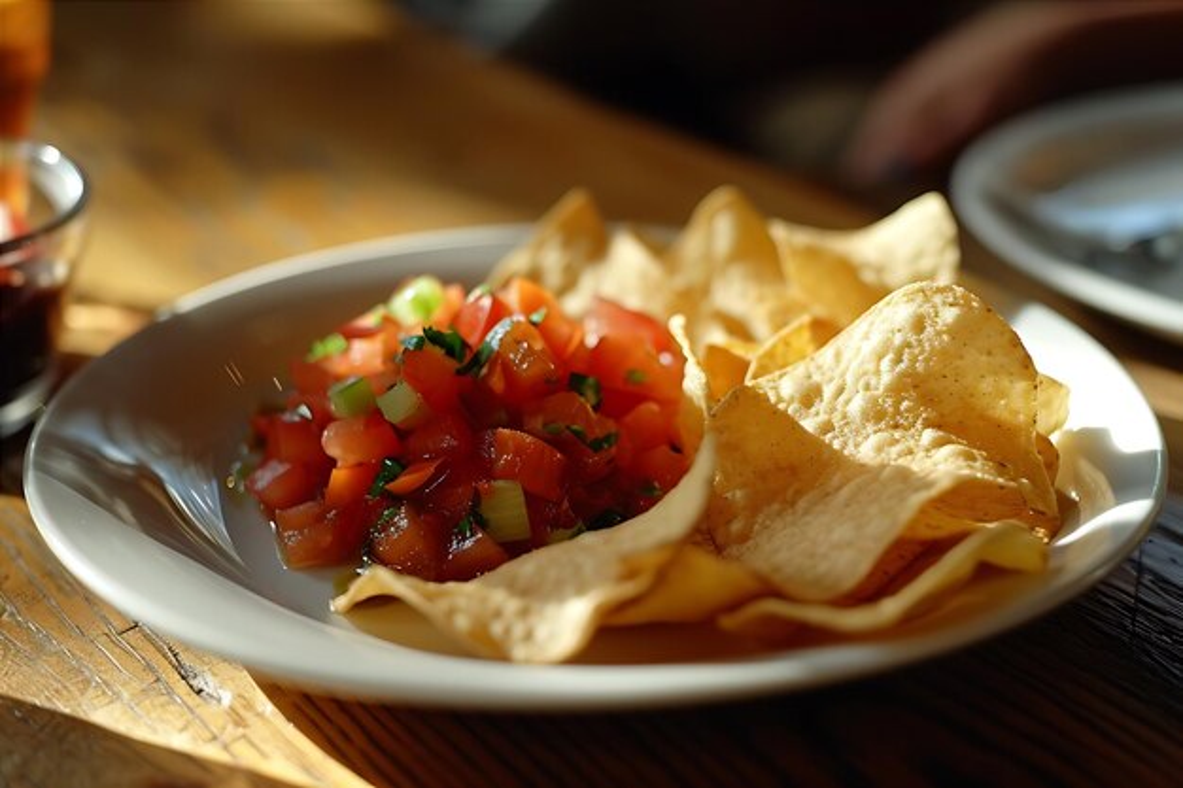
camera depth of the fried chip pile seen at (788, 443) (mm): 473
